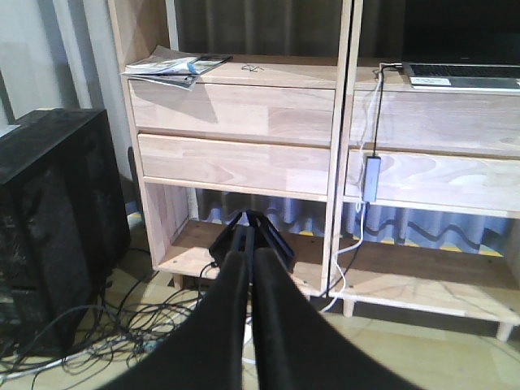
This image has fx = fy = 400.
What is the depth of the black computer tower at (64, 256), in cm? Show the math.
Physical size ≈ 79.8 cm
Endpoints: (64, 352), (65, 110)
Size in the image = √((65 − 64)² + (352 − 110)²) = 242 px
Depth = focal length × physical size / size in the image = 400 × 79.8 / 242 = 131.9 cm
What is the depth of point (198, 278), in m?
1.46
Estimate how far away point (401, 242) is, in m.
1.51
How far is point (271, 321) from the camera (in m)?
0.08
